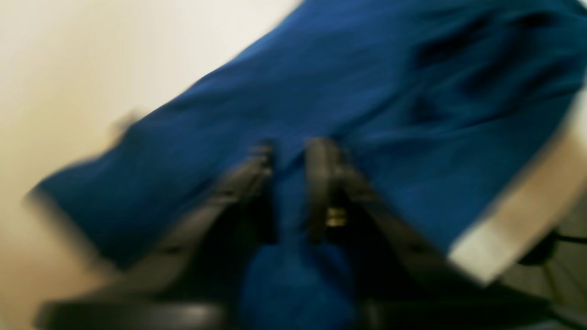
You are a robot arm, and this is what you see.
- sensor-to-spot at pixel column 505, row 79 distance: 0.173 m
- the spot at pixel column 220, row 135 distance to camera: 0.166 m
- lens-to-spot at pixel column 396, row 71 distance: 0.173 m
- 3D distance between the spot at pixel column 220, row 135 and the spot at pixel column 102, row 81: 0.106 m
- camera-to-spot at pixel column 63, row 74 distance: 0.186 m
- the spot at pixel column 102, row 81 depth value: 0.185 m
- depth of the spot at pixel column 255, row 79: 0.169 m
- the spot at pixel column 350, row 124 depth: 0.168 m
